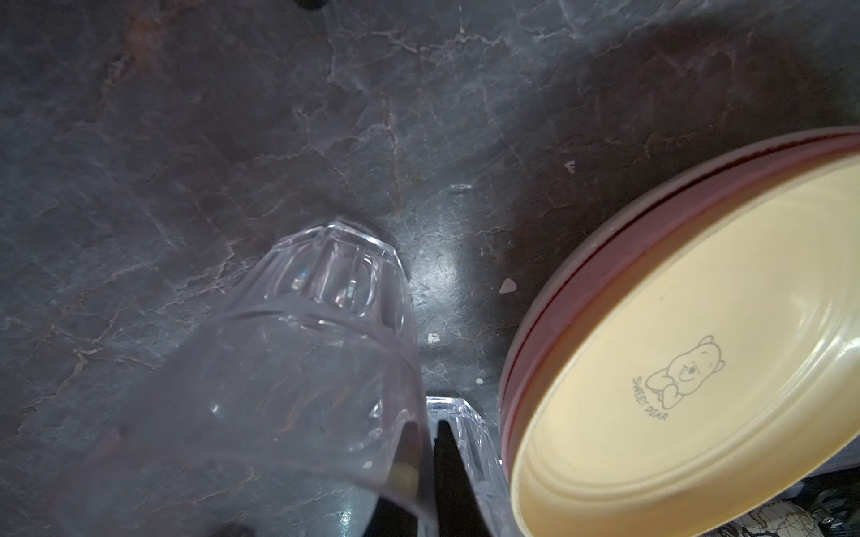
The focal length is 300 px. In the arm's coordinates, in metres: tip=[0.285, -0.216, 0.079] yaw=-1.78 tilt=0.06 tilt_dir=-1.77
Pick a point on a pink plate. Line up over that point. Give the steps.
Pink plate: at (581, 279)
Spot straight below the gripper: (415, 306)
Offset right in the picture ≈ 0.053 m
Offset up in the picture ≈ 0.040 m
Picture right, in the arm's axes = (cos(yaw), sin(yaw)) = (cos(-1.78), sin(-1.78)) = (-0.208, -0.978)
Picture up, in the arm's axes = (-sin(yaw), cos(yaw)) = (0.978, -0.208)
Move = offset right * picture right + offset up * picture up = 0.053 * (-0.208, -0.978) + 0.040 * (0.978, -0.208) = (0.028, -0.060) m
New position = tip + move = (0.285, -0.216) + (0.028, -0.060) = (0.313, -0.276) m
Distance to move = sqrt(0.028^2 + (-0.060)^2) = 0.066 m
Lined up before the move (within 0.02 m)? 0.066 >= 0.02, so no
